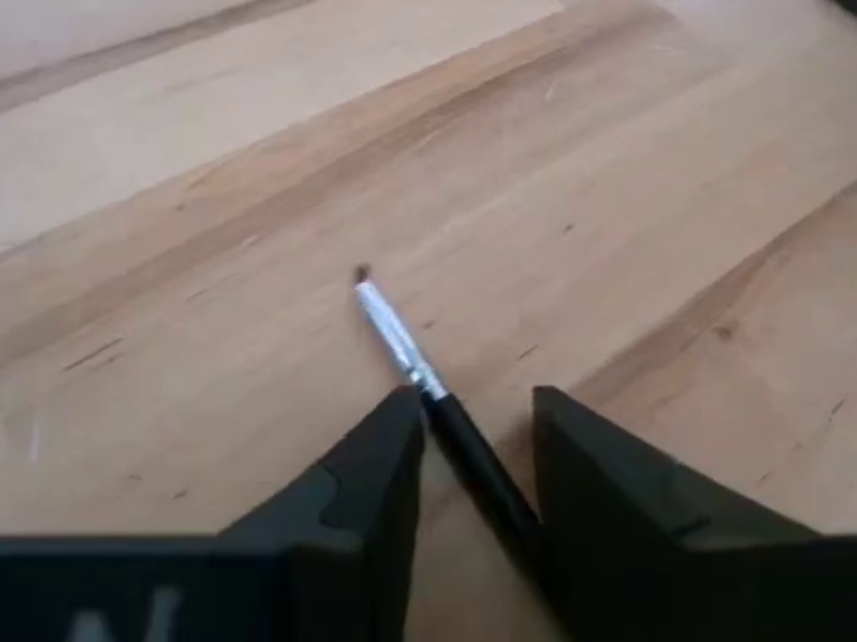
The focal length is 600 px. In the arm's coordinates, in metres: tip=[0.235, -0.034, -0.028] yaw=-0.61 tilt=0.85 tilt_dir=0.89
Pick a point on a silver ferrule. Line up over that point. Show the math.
Silver ferrule: pixel (424, 378)
Where the gripper would land: (480, 420)
Gap right in the image ≈ -0.011 m
Gap up in the image ≈ 0.004 m
Image right, in the arm's axes = (cos(yaw), sin(yaw)) = (cos(-0.61), sin(-0.61)) = (0.820, -0.573)
Image up, in the arm's axes = (-sin(yaw), cos(yaw)) = (0.573, 0.820)
Move = gap right × image right + gap up × image up = -0.011 × (0.820, -0.573) + 0.004 × (0.573, 0.820) = (-0.007, 0.010) m
Goal = tip + move = (0.235, -0.034) + (-0.007, 0.010) = (0.228, -0.024) m
Distance to move = √((-0.007)² + 0.010²) = 0.012 m
Lined up already (within 0.02 m)? 0.012 < 0.02, so yes
